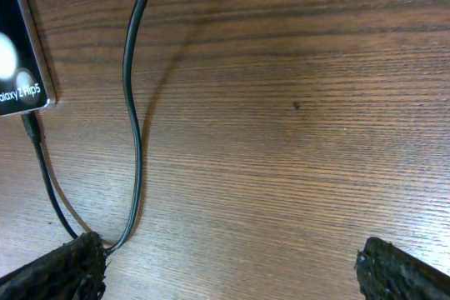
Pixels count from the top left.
Operator: Is the phone located at (5, 41) inside 12 centimeters of the manipulator's finger tips? Answer yes or no.
Robot: no
